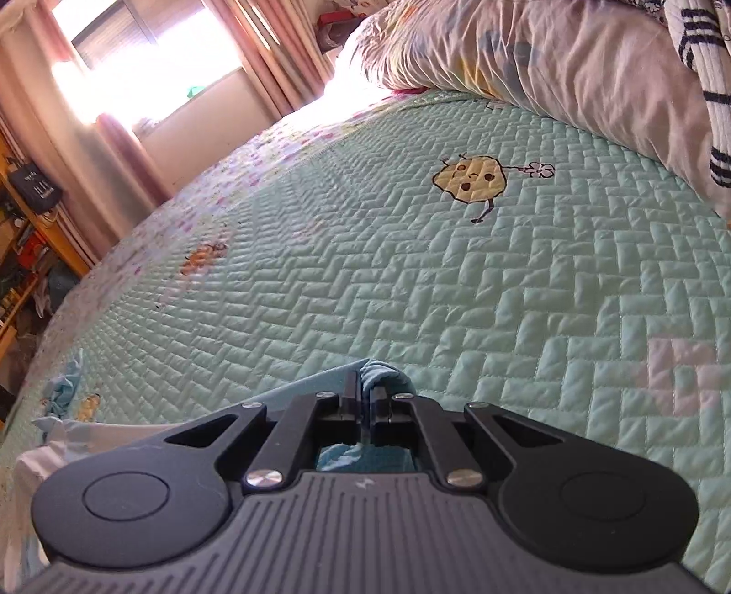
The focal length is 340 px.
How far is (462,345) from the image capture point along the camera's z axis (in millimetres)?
184

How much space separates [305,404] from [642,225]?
0.237 meters

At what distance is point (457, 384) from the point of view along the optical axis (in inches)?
6.58

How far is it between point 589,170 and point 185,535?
0.333 metres

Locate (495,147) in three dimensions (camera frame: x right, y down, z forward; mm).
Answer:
(139, -161, 323)

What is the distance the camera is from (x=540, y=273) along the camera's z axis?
0.627 ft

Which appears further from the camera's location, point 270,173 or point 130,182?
point 130,182

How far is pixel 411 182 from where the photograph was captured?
1.123 feet

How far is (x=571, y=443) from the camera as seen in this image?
0.063m

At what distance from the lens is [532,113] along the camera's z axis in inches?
13.94

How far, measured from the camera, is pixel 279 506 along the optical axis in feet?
0.165

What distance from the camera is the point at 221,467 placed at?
0.061 meters

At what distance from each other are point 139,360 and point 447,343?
37.6 centimetres

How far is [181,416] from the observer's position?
248 millimetres

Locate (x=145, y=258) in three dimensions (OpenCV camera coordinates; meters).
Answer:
(-0.556, -0.098, 0.719)

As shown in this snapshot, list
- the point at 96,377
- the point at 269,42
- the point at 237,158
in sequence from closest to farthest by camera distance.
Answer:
the point at 96,377 < the point at 237,158 < the point at 269,42

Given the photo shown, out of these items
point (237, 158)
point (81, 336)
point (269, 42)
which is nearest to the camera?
point (81, 336)

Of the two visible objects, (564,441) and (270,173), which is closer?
(564,441)

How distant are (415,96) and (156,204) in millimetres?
1911

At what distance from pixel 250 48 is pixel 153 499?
2279 mm

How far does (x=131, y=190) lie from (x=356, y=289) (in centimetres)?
217.8

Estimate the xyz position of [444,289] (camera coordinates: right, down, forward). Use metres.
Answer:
(0.050, -0.005, 0.217)

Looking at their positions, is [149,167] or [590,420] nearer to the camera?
[590,420]
